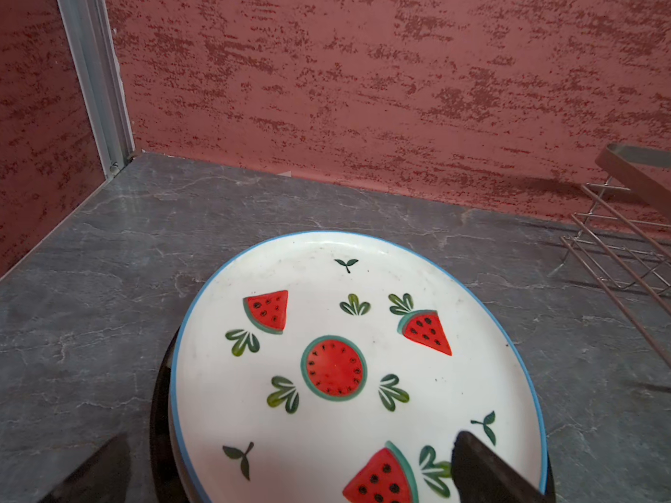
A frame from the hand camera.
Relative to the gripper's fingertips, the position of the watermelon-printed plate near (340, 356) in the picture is higher.
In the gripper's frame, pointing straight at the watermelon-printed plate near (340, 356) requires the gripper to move down.
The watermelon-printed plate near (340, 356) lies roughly 11.2 cm from the fingertips.
